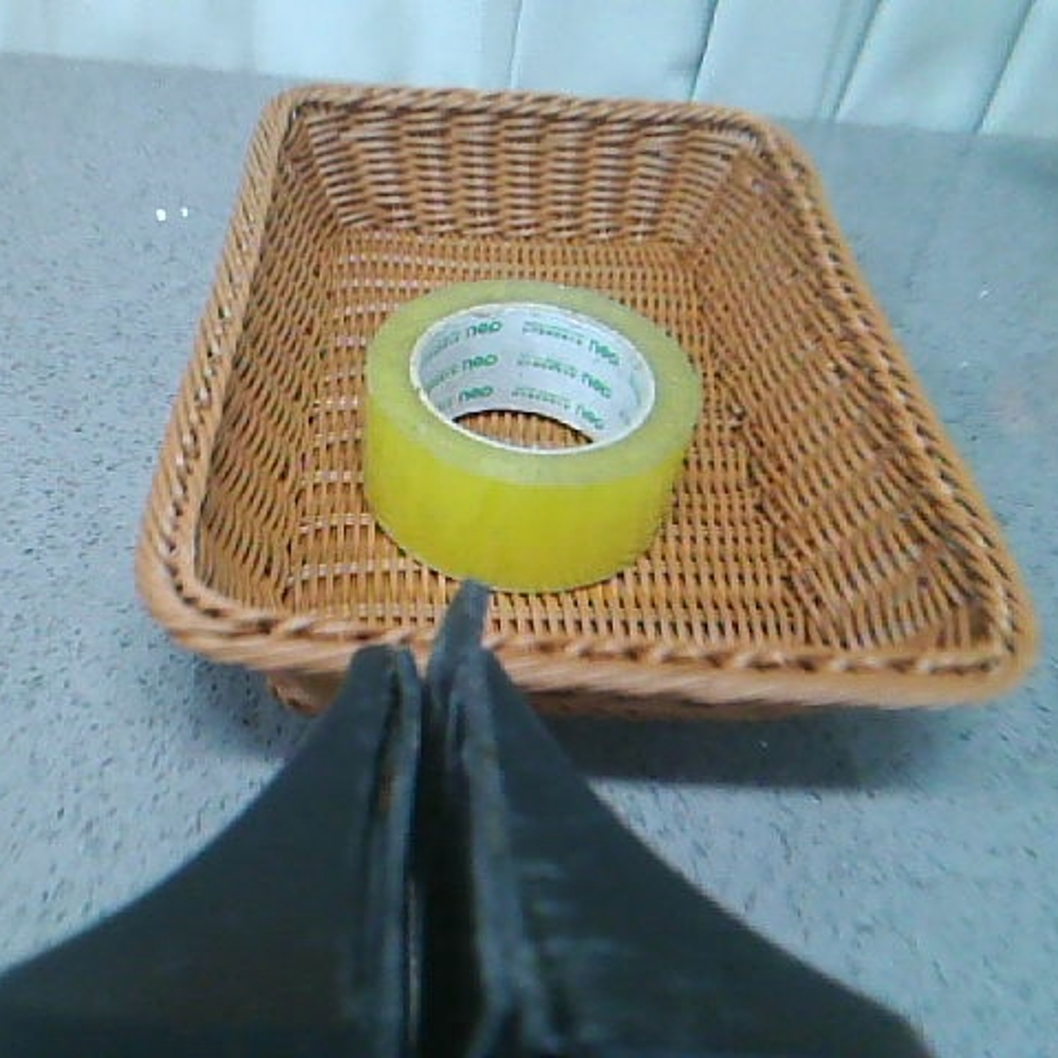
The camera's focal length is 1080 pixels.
- the tape at pixel (525, 519) depth (from camera): 32.9 centimetres
- the tape at pixel (525, 519) span across: 10.4 centimetres
